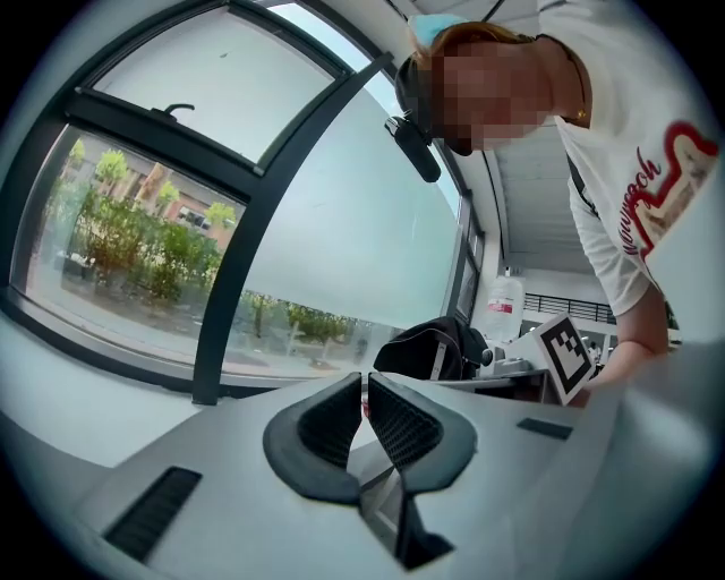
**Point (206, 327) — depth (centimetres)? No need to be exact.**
35 centimetres.

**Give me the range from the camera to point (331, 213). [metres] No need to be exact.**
0.68 metres.

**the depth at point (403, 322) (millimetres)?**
1149 millimetres.

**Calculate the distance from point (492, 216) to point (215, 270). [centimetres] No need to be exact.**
300 centimetres.

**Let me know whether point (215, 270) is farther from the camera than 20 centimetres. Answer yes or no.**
Yes.

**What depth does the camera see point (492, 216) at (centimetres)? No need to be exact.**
204 centimetres.

